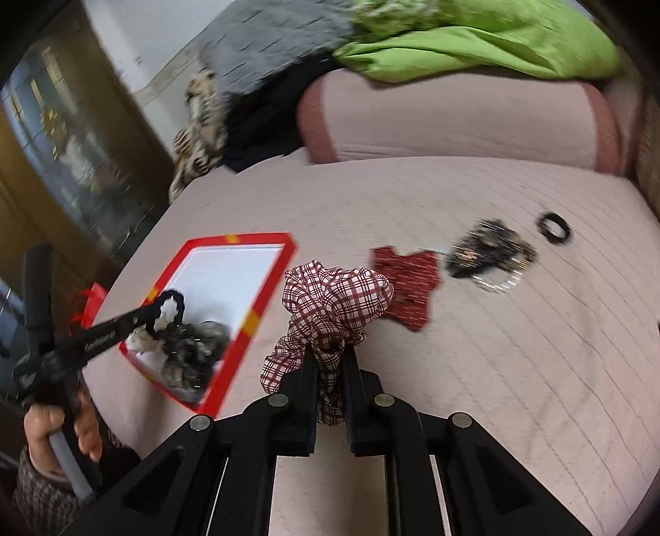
What's the camera's distance to pixel (515, 135) in mm? Just the number.
=> 327
Depth of pixel (225, 142) from the viewer in mm? Just the number.
=> 708
If I'm looking through this camera, how far away is pixel (208, 132) in mm? Just the number.
=> 656
How much distance lies between pixel (515, 135) and pixel (495, 276), point to point in mm? Just the number.
=> 350
At what distance from the camera does pixel (446, 344) appear in mm? Just the number.
=> 218
